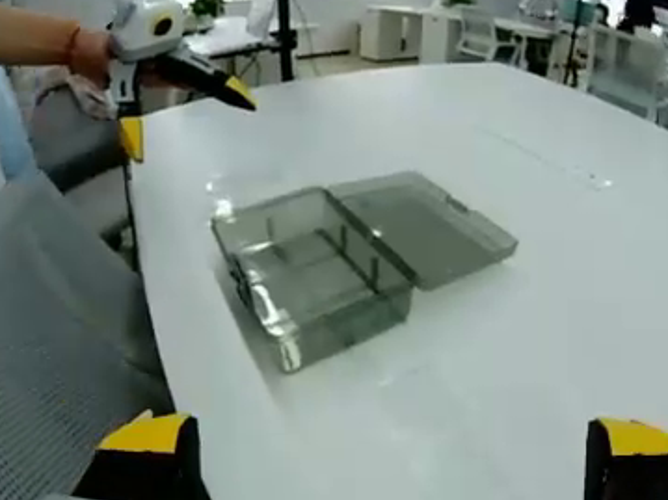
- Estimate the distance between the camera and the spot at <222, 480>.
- Maybe 20.5 centimetres.
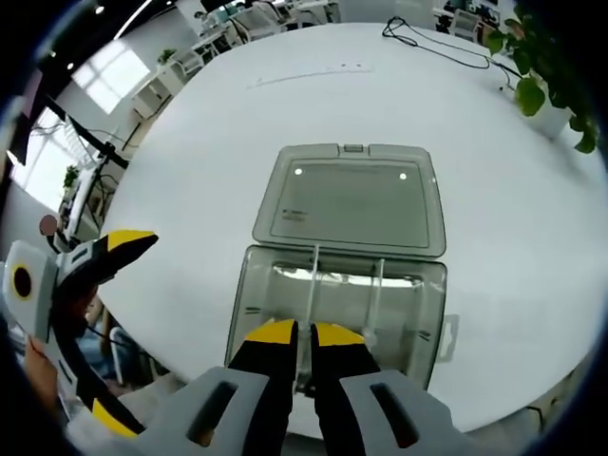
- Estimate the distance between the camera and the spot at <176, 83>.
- Maybe 212.5 centimetres.
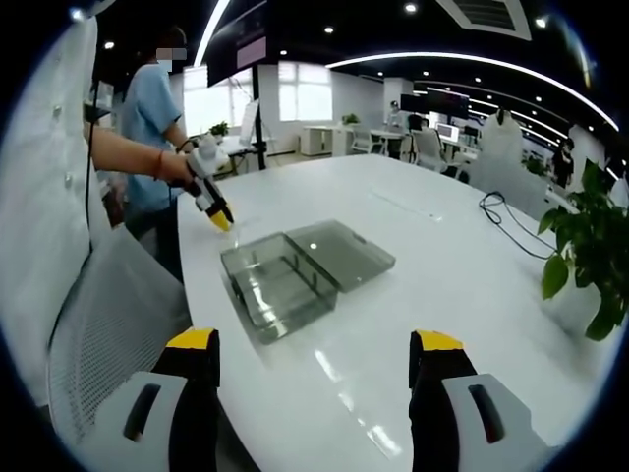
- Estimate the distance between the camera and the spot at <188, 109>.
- Maybe 324.3 centimetres.
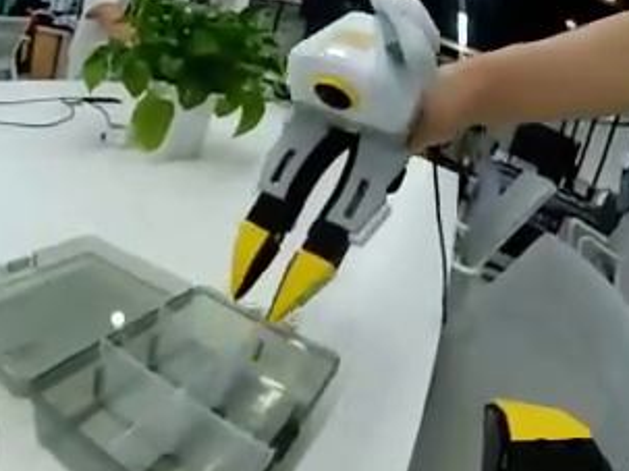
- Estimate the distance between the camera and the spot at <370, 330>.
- Maybe 41.9 centimetres.
